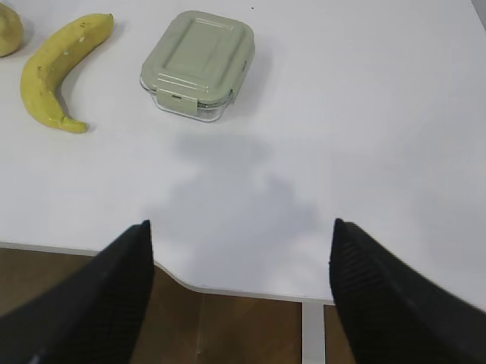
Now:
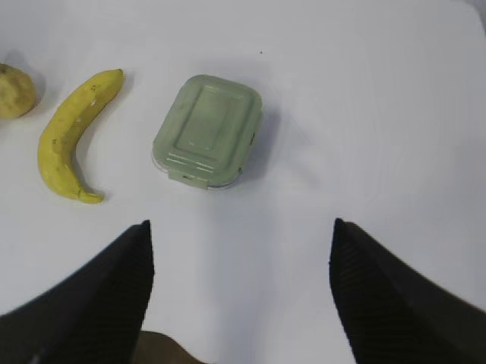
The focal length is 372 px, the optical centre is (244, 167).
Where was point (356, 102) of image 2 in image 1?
[348, 50]
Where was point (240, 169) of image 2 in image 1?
[231, 91]
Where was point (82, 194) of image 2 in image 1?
[65, 121]
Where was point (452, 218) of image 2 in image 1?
[451, 149]
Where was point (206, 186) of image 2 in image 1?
[196, 107]
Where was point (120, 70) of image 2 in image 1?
[110, 15]
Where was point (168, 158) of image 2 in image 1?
[157, 78]
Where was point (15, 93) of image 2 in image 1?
[2, 24]
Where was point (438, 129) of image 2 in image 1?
[431, 73]
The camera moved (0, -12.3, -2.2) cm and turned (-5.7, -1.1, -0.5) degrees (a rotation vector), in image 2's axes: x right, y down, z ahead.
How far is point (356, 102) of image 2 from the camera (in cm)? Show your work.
Match in image 1: (348, 50)
Lens distortion: small
Without the rotation = (348, 50) rotated by (5.7, 1.1, 0.5) degrees = (361, 8)
Disparity in y = 8 - 102 = -94 px
Pixels from centre = 8 - 167 = -159 px
Depth = (focal length * move down - pixels from centre * move ahead) / disparity = (372 * (-12.3) - (-159) * (-2.2)) / (-94) = (-4575.6 - 349.8) / (-94) = -4925.4 / (-94) = 52.4 cm
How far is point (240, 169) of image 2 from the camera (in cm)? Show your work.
Match in image 1: (231, 91)
Lens distortion: small
Without the rotation = (231, 91) rotated by (5.7, 1.1, 0.5) degrees = (239, 51)
Disparity in y = 51 - 169 = -118 px
Pixels from centre = 51 - 167 = -116 px
Depth = (focal length * move down - pixels from centre * move ahead) / disparity = (372 * (-12.3) - (-116) * (-2.2)) / (-118) = (-4575.6 - 255.2) / (-118) = -4830.8 / (-118) = 40.9 cm
